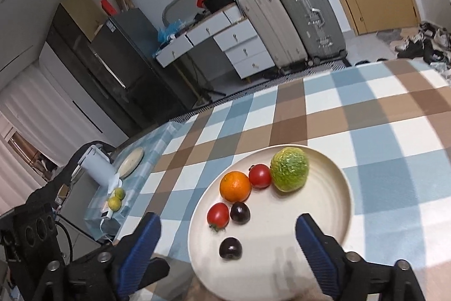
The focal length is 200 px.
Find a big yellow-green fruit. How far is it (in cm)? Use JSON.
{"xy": [114, 203], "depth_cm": 66.6}
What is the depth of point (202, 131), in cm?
49.3
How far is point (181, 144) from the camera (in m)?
0.508
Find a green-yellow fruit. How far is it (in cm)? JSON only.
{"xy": [289, 164], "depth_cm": 20.6}
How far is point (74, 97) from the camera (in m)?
2.372
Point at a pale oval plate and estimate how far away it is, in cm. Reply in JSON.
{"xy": [271, 273], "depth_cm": 17.6}
